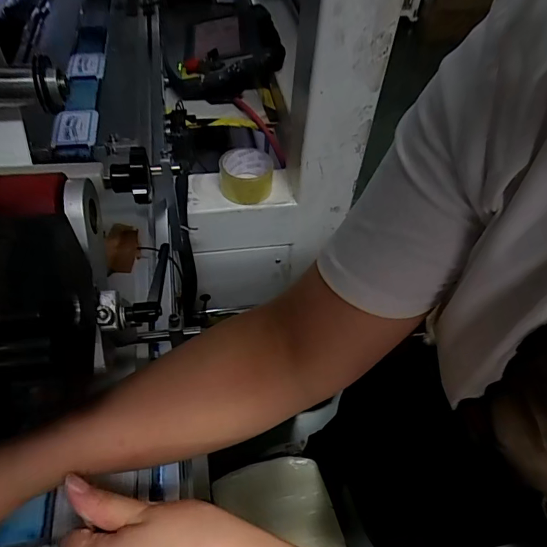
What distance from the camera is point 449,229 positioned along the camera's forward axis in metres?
0.232

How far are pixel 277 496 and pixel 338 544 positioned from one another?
0.162 m

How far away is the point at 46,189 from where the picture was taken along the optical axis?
0.918 feet

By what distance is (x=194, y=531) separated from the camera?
0.751 feet

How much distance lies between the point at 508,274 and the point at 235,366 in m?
0.177

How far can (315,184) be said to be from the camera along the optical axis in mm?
679

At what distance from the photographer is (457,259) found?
24.0 cm

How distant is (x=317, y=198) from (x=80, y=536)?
1.870 ft

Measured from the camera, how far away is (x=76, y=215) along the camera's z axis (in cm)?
27.3

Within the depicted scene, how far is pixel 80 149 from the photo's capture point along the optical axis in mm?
607

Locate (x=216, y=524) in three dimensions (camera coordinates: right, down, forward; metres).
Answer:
(-0.032, 0.141, 0.234)

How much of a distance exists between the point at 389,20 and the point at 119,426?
1.689 ft

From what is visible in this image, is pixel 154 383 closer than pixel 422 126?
No

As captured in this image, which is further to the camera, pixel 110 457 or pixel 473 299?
pixel 110 457

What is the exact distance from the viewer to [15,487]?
0.847 ft

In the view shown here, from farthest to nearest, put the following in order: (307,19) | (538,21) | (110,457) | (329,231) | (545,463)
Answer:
(329,231), (307,19), (110,457), (545,463), (538,21)

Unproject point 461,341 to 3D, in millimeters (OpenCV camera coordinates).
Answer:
(110, 40, 253)

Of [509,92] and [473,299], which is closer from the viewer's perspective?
[509,92]

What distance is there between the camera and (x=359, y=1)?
49.6 centimetres

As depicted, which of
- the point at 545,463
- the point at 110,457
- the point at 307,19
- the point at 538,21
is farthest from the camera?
the point at 307,19

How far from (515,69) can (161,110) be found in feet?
2.125

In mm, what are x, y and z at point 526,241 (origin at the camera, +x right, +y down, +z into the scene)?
(117, -15, 202)

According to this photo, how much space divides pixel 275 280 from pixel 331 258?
1.935 ft
